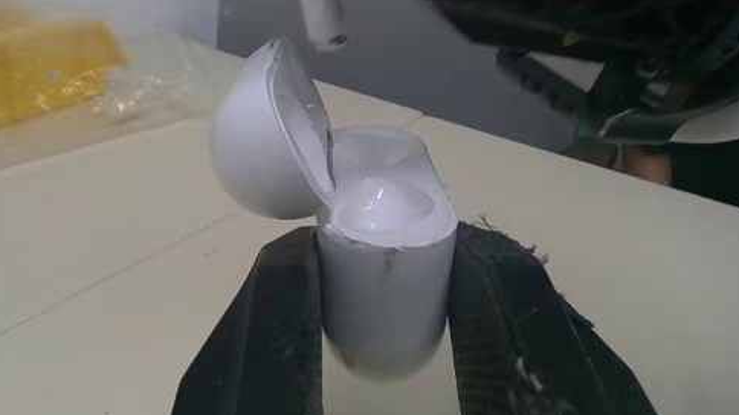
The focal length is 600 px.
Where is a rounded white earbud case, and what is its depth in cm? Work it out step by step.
Pixel: (370, 183)
Endpoints: (250, 59), (441, 335)
Apparent size = sqrt((441 - 250)^2 + (335 - 59)^2) = 336 px
True size ≈ 5.0 cm
Distance = focal length * true size / apparent size = 600 * 5.0 / 336 = 8.9 cm
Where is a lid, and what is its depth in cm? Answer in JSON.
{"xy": [271, 130], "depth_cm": 8.0}
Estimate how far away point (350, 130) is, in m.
0.101
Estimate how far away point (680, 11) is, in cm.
9.7
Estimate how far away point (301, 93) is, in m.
0.093
